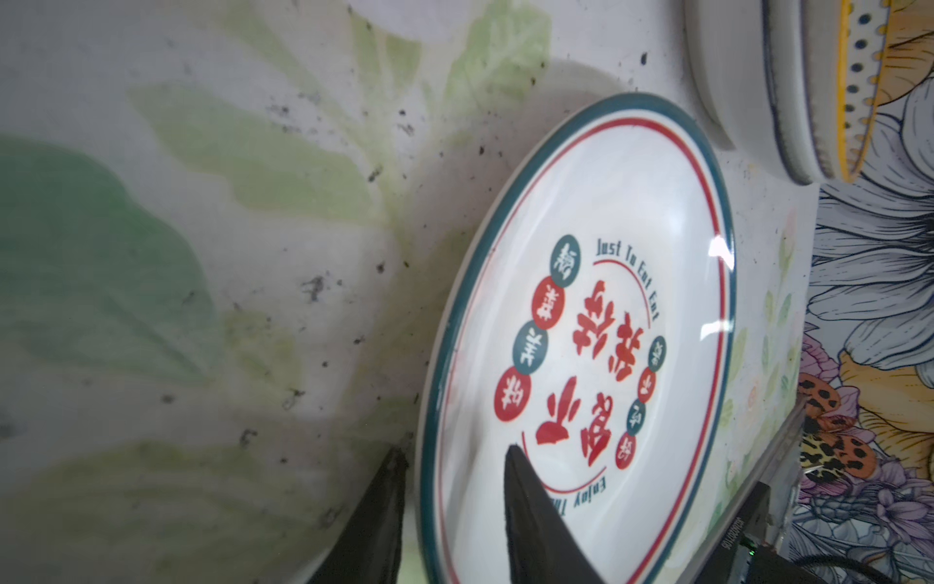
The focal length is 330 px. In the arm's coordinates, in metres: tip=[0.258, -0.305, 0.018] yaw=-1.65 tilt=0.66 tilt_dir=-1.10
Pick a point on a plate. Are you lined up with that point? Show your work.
Plate: at (582, 354)
Going straight down, the gripper lands at: (452, 462)
Error right in the image ≈ 0.066 m
Error up in the image ≈ 0.017 m
Image right, in the arm's axes = (cos(yaw), sin(yaw)) = (cos(-1.65), sin(-1.65)) = (-0.079, -0.997)
Image up, in the arm's axes = (-sin(yaw), cos(yaw)) = (0.997, -0.079)
Move = error right × image right + error up × image up = 0.066 × (-0.079, -0.997) + 0.017 × (0.997, -0.079) = (0.012, -0.067) m
New position = tip + move = (0.258, -0.305) + (0.012, -0.067) = (0.270, -0.372) m
Distance to move = √(0.012² + (-0.067)²) = 0.068 m
Lined up (within 0.02 m)? 0.068 ≥ 0.02, so no
